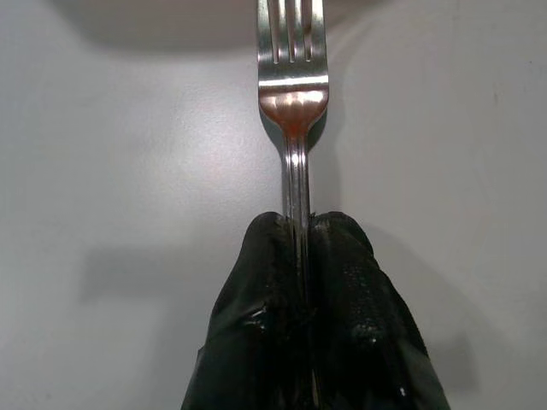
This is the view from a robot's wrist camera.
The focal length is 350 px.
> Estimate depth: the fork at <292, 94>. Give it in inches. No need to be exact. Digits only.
4
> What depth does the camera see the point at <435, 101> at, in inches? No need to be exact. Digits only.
5
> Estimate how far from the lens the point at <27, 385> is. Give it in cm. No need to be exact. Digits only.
10
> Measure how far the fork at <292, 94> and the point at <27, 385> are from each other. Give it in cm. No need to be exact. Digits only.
12
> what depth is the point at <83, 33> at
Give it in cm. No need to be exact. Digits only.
13
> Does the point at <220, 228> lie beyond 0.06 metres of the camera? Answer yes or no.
yes
